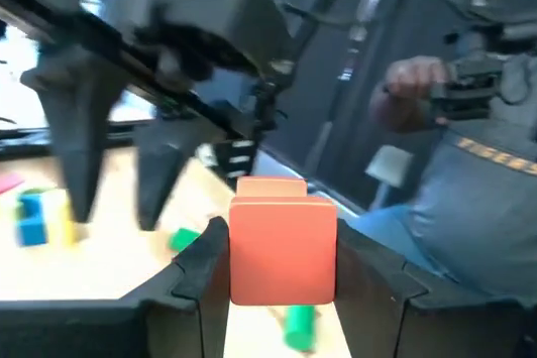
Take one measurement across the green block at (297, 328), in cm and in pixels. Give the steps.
True span: about 2.9 cm
Opposite edges: (285, 328), (314, 328)
Span in pixels = 314 - 285 = 29 px
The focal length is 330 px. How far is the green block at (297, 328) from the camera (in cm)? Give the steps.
Depth = focal length * true span / span in pixels = 330 * 2.9 / 29 = 33.0 cm
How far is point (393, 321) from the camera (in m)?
0.063
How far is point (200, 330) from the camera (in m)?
0.060
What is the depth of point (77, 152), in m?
0.158
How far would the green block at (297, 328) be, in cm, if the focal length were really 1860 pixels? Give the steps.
Depth = focal length * true span / span in pixels = 1860 * 2.9 / 29 = 186.0 cm
